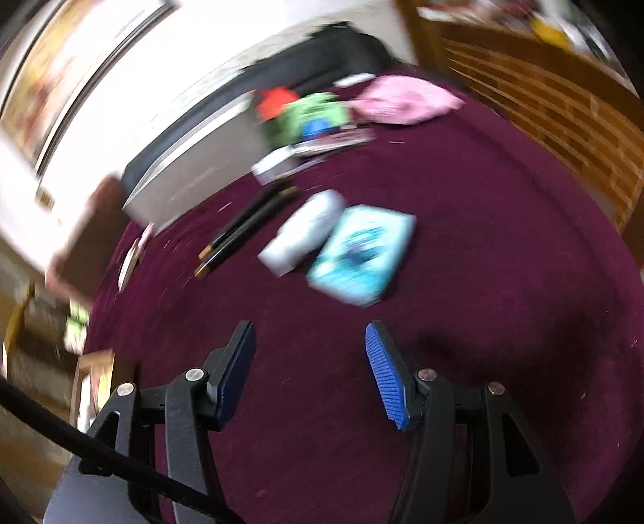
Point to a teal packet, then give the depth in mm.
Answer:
(362, 252), 178 mm

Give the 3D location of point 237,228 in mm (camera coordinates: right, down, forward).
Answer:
(-87, -44, 289)

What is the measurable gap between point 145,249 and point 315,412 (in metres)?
0.45

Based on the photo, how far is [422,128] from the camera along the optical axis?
25.8 cm

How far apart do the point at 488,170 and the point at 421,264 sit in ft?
0.42

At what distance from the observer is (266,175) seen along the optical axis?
31.7 centimetres

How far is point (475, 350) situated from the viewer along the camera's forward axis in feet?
0.40

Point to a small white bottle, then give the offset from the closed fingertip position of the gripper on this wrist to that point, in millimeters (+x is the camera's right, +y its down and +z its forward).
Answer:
(304,233), offset (-6, -62, 73)

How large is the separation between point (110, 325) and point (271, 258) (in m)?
0.40

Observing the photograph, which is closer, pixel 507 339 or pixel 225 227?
pixel 507 339

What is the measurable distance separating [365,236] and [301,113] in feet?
1.04

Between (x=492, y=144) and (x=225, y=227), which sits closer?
(x=492, y=144)

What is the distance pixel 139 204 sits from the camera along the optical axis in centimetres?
36.9

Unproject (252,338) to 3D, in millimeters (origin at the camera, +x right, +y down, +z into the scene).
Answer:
(-26, 34, 109)

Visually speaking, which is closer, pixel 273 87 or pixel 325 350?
pixel 325 350

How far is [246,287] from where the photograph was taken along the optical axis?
0.787 ft

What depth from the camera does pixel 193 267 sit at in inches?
11.94

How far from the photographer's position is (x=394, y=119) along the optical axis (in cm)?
26.4

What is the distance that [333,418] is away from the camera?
0.14 meters
